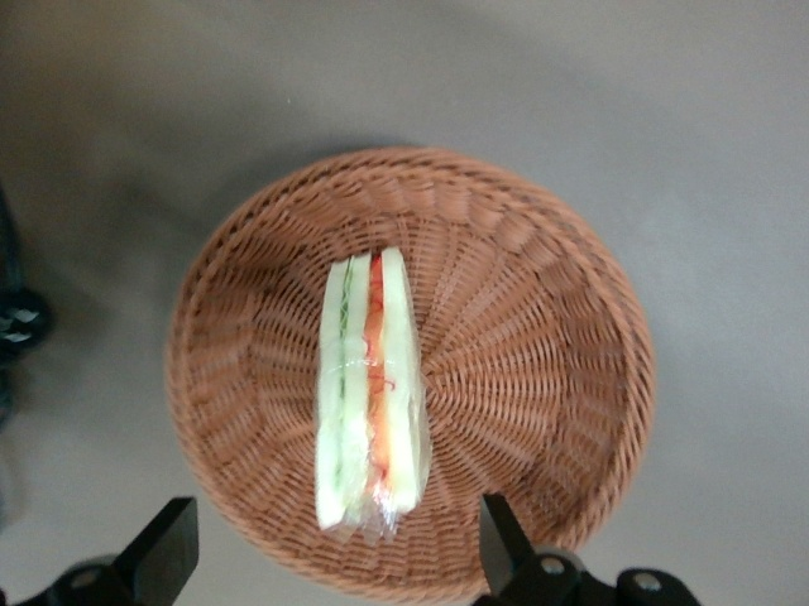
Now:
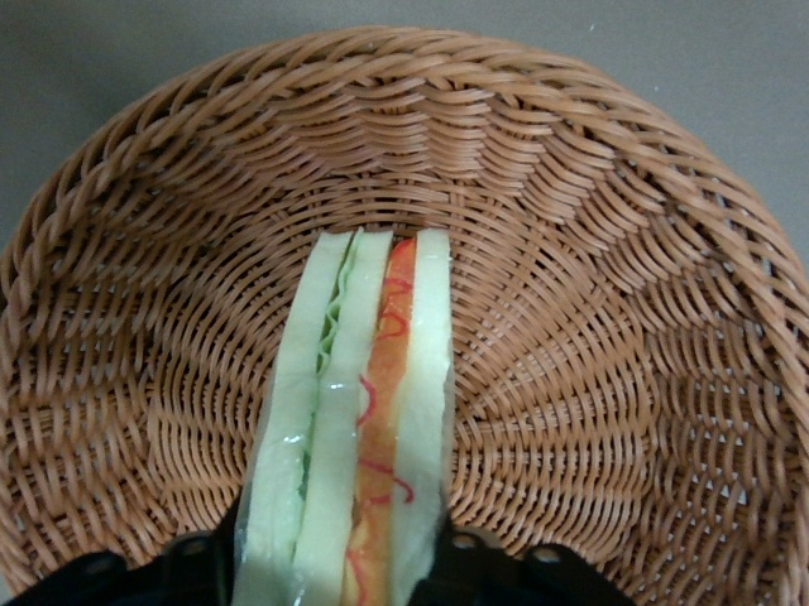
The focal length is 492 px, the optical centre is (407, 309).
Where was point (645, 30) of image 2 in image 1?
[486, 97]
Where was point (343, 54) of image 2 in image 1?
[315, 178]
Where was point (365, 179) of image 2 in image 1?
[347, 228]
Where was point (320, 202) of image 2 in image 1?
[324, 247]
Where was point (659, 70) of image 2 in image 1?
[502, 117]
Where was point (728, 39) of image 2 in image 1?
[537, 89]
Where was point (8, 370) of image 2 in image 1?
[186, 381]
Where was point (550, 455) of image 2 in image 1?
[497, 361]
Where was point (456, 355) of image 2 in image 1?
[424, 315]
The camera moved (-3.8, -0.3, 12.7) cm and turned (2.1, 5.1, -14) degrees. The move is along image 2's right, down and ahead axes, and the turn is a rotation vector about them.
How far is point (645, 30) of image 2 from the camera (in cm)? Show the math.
Same point in image 1: (486, 97)
Lens distortion: small
Corrected for the turn = (486, 97) rotated by (-2.1, -5.1, 14) degrees = (486, 140)
Parallax in x = 486 - 645 = -159 px
Pixels from centre = 486 - 407 = 79 px
Depth = (focal length × move right - pixels from centre × move ahead) / parallax = (492 × (-3.8) - 79 × 12.7) / (-159) = (-1869.6 - 1003.3) / (-159) = -2872.9 / (-159) = 18.1 cm
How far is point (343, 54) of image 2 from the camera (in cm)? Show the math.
Same point in image 1: (315, 178)
Lens distortion: small
Corrected for the turn = (315, 178) rotated by (-2.1, -5.1, 14) degrees = (303, 171)
Parallax in y = 171 - 54 = 117 px
Pixels from centre = 171 - 309 = -138 px
Depth = (focal length × move down - pixels from centre × move ahead) / parallax = (492 × (-0.3) - (-138) × 12.7) / 117 = (-147.6 - (-1752.6)) / 117 = 1605 / 117 = 13.7 cm
